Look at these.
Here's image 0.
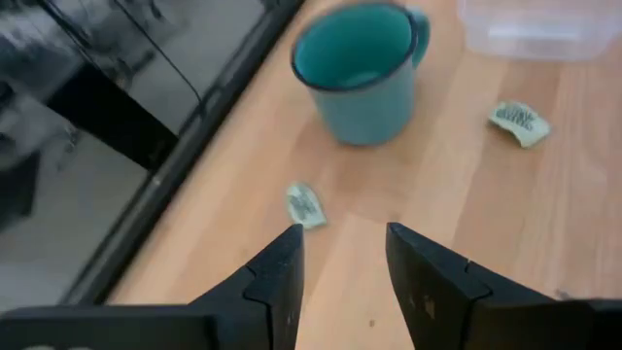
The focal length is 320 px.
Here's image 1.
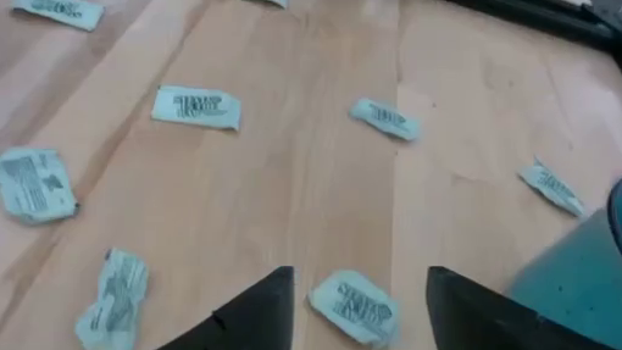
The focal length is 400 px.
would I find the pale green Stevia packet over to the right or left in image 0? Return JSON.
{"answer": "right"}
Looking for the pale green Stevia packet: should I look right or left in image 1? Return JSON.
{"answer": "left"}
